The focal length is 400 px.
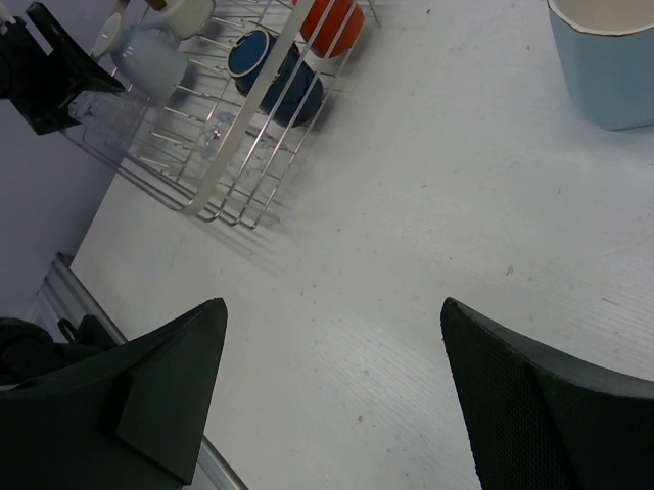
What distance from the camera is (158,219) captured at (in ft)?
1.82

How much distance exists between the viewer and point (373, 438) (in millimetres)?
305

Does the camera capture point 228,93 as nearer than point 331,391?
No

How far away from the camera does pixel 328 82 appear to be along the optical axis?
440 millimetres

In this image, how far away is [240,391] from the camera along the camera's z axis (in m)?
0.39

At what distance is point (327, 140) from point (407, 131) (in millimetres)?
90

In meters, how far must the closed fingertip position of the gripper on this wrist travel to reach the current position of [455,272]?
0.18

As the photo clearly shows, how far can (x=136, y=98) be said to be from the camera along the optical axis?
66.7 cm

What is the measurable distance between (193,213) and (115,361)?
260mm

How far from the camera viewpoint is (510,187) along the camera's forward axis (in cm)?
30.0

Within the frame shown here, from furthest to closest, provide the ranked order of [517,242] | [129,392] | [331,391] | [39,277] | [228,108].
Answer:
1. [39,277]
2. [228,108]
3. [331,391]
4. [517,242]
5. [129,392]

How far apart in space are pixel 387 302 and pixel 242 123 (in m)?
0.19

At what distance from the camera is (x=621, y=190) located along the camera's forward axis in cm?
25.9

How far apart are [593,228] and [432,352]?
0.14m

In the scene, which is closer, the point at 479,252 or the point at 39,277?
the point at 479,252

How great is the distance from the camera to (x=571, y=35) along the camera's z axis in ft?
0.66

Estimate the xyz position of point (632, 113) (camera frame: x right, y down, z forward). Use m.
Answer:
(0.177, -0.082, 0.237)

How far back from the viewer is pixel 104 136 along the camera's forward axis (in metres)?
0.67

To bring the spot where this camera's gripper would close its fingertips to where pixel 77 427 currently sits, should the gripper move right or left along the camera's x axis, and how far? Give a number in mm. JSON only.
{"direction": "left", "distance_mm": 41}

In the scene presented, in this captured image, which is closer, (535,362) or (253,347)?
(535,362)

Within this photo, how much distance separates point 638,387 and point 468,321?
0.05 meters

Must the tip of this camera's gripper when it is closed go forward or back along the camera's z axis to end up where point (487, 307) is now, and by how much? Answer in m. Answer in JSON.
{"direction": "forward", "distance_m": 0.136}

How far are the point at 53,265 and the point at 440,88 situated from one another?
68.8cm

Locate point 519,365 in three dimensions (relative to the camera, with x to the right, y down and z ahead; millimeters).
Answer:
(41, 25, 88)

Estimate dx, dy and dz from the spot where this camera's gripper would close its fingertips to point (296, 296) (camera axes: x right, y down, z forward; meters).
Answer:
(-0.035, 0.025, 0.234)

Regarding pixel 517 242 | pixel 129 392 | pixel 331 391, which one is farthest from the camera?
pixel 331 391

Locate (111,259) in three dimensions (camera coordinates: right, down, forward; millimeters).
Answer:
(-334, 13, 598)
